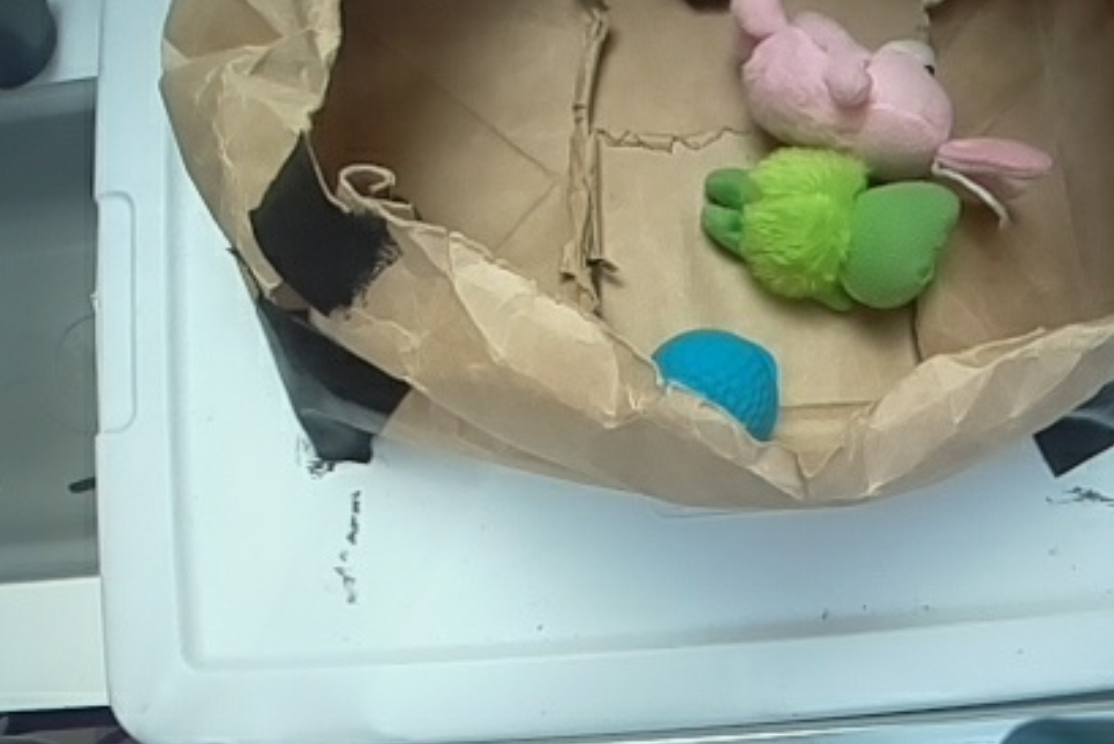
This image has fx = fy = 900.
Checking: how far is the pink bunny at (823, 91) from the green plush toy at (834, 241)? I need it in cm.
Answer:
Around 4.3 centimeters, point to point.
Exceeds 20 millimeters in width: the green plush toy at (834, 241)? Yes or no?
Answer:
yes
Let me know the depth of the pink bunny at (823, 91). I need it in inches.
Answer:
10.0 inches from the camera.
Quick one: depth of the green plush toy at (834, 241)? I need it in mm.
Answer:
Maybe 256 millimeters.
